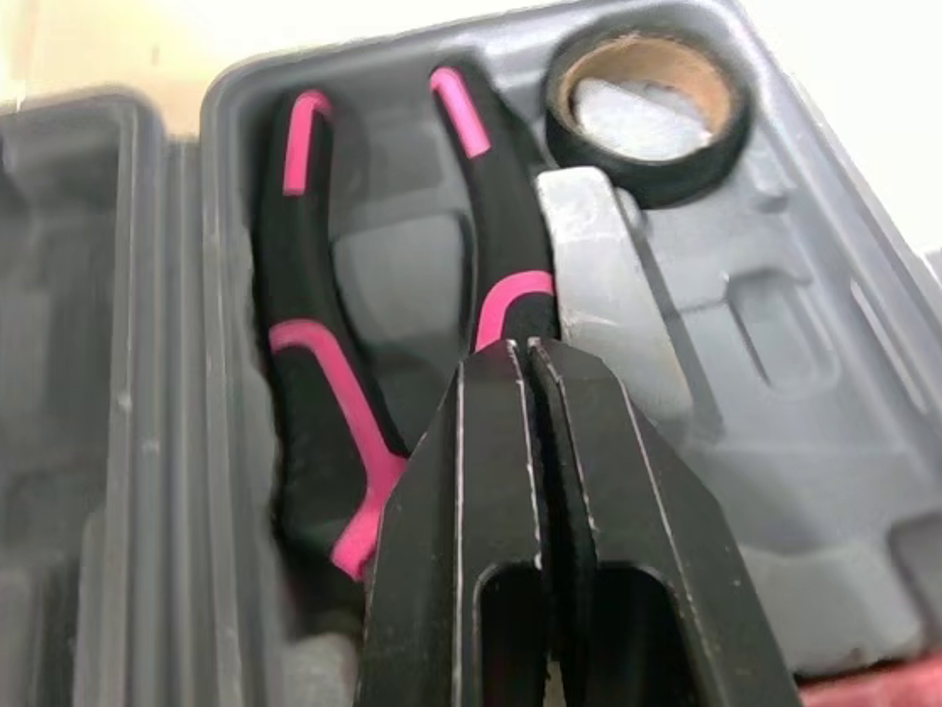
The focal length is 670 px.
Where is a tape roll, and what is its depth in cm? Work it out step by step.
Location: (648, 105)
Edges: (550, 67), (736, 157)
Span in pixels = √((736 - 550)² + (157 - 67)²) = 207 px
Physical span ≈ 4.1 cm
Distance from the camera = focal length · physical span / span in pixels = 670 · 4.1 / 207 = 13.3 cm
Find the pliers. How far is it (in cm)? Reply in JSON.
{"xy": [313, 406], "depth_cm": 10.6}
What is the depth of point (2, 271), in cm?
12.8
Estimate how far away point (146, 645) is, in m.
0.089
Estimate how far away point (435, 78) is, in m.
0.139
